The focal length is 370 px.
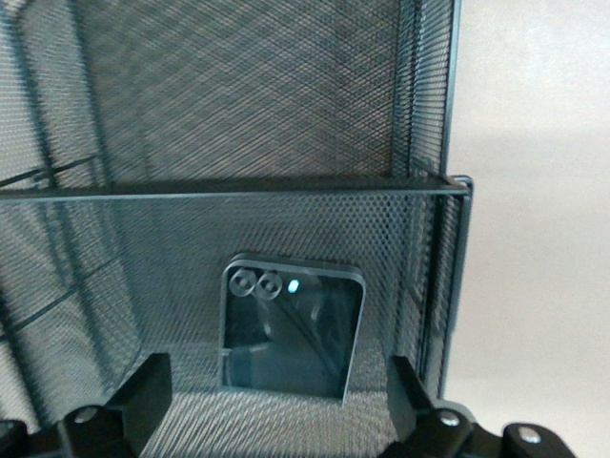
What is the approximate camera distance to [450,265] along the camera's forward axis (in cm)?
18.4

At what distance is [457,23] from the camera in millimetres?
160

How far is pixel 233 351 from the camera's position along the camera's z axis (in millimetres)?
200

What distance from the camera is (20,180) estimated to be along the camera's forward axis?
21.7 centimetres

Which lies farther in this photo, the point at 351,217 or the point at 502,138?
the point at 502,138

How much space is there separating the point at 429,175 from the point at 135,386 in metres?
0.164

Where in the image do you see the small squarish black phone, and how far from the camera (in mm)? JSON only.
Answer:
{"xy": [291, 329], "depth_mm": 193}

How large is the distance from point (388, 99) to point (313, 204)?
12.3cm

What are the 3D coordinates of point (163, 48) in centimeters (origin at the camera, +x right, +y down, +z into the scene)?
(-10.9, -13.8, 27.7)

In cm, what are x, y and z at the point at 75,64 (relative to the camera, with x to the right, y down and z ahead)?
(-17.1, -12.2, 26.9)

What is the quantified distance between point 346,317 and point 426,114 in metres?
0.121

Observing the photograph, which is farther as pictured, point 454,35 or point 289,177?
point 289,177

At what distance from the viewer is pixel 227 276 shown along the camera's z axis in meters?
0.185

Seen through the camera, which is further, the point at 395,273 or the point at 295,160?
the point at 295,160

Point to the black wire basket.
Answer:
(238,190)

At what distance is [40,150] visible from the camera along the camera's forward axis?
0.234 meters

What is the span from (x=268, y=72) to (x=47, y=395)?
0.269 metres

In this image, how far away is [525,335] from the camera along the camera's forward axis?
36.1 centimetres

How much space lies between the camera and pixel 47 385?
0.234 m
